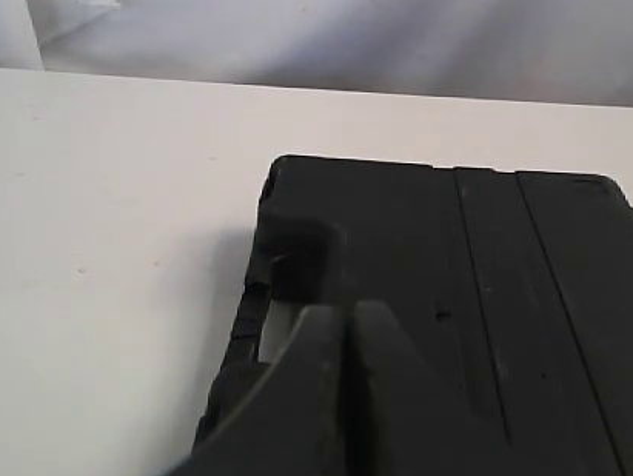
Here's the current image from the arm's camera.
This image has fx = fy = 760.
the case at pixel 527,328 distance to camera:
33.1 cm
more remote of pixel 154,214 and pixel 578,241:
Pixel 154,214
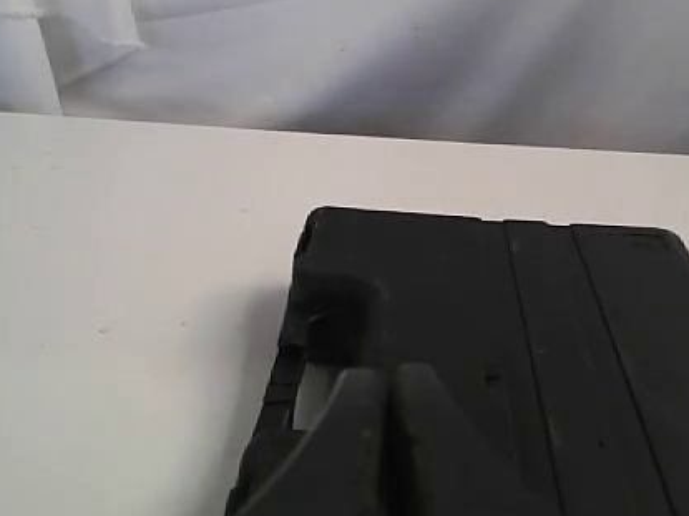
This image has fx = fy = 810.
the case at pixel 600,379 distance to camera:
33.6 cm
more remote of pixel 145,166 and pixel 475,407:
Pixel 145,166
